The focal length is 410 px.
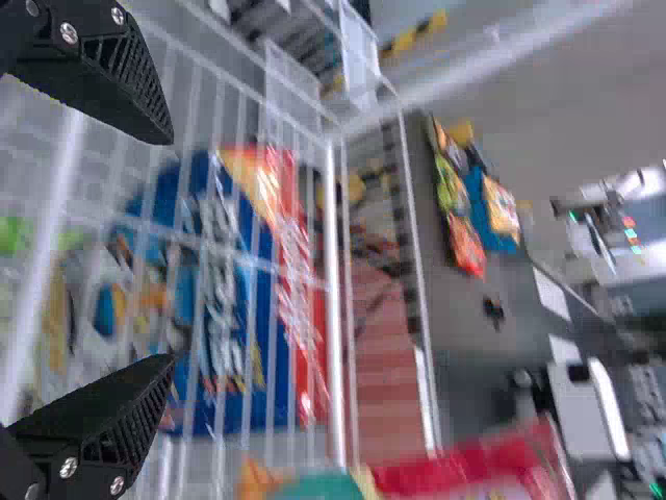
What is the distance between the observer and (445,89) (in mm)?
403

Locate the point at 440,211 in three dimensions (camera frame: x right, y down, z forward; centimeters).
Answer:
(30.2, -10.4, 120.2)

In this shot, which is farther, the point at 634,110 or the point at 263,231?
the point at 634,110

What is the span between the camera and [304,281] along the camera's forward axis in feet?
1.311

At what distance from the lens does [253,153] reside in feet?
1.325

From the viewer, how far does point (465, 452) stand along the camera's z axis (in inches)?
10.43

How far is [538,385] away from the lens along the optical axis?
3.485m

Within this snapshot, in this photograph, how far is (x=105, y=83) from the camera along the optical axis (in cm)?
11.3

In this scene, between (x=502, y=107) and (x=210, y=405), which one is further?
(x=502, y=107)

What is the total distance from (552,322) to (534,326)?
0.873 meters

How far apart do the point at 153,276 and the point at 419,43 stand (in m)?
1.851

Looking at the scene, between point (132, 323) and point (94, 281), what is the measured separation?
66 millimetres

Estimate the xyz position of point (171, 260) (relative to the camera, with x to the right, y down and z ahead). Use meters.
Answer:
(-0.154, 0.012, 0.380)

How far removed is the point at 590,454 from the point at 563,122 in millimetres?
2864

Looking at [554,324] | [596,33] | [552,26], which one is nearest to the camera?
[552,26]

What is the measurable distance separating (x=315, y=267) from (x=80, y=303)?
231mm

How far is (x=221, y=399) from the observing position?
0.347m

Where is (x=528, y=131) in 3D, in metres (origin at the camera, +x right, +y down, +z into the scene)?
(0.715, -0.435, 1.530)

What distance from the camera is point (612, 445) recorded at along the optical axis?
304.5 cm

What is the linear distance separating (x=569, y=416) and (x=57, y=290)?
381.0 cm

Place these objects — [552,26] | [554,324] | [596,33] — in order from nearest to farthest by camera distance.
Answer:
1. [552,26]
2. [596,33]
3. [554,324]

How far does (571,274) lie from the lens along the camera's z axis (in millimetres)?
6787

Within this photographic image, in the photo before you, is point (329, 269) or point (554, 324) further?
point (554, 324)
